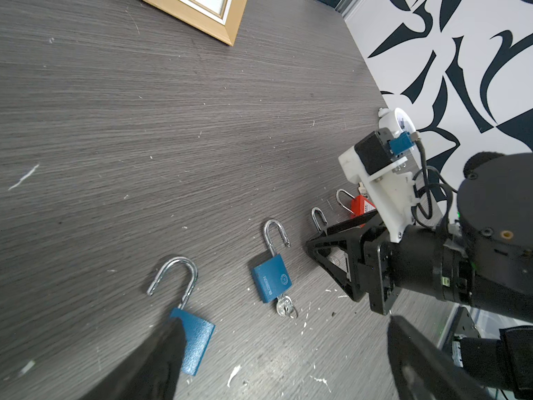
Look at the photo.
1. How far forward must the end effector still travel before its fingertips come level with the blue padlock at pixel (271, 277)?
About 11.6cm.
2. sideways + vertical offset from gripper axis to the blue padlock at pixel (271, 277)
Left: 0.9cm, then down: 8.5cm.
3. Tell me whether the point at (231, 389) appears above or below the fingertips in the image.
Below.
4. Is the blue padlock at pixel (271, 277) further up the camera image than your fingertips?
Yes.
